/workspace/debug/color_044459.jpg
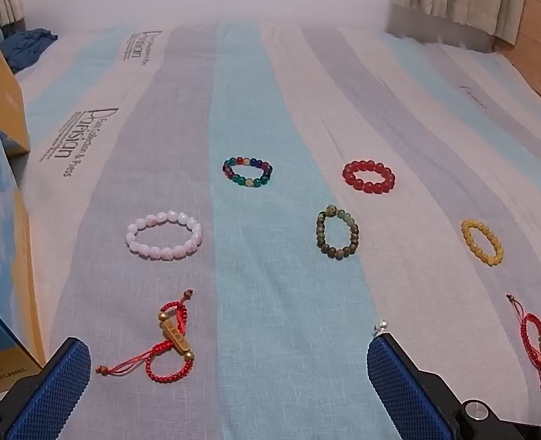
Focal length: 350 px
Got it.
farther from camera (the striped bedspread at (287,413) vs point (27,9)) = point (27,9)
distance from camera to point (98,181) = 40.6 centimetres
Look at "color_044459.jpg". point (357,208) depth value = 40.4 centimetres
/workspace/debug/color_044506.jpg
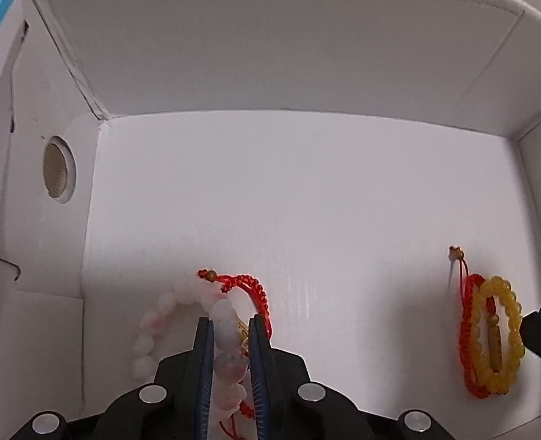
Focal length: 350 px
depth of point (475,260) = 19.7 centimetres
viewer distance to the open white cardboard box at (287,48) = 16.1 centimetres
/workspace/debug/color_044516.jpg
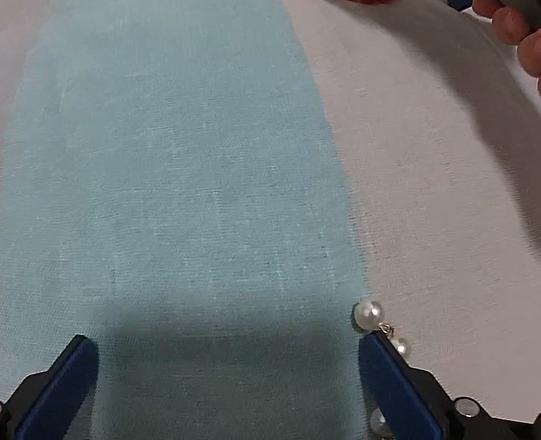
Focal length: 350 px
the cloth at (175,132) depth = 12.7 centimetres
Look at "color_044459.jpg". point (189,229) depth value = 34.9 centimetres
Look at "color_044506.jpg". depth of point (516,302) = 18.5 centimetres
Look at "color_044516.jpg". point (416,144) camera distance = 13.7 centimetres
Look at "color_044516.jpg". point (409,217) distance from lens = 12.3 centimetres
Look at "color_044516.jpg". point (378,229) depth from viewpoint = 12.0 centimetres
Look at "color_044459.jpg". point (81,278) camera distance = 28.9 centimetres
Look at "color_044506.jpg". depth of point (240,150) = 19.9 centimetres
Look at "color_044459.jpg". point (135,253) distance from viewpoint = 32.0 centimetres
